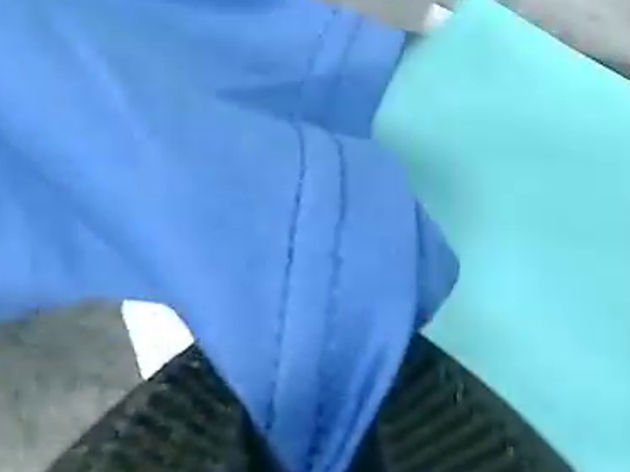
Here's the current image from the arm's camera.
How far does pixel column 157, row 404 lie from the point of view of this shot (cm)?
It's about 10.4 cm away.
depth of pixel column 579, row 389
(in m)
Estimated at 0.218 m.
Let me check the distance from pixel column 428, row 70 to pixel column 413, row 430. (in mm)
The distance is about 173 mm.
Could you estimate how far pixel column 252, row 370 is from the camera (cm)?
It's about 11.3 cm away.
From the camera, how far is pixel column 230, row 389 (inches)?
Maybe 4.3 in.
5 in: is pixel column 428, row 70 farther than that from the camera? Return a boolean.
true
